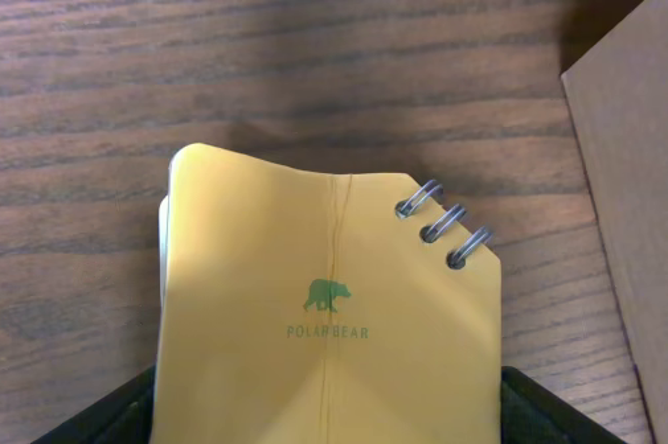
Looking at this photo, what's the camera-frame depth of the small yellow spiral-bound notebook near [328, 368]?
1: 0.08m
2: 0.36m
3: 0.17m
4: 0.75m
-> 1
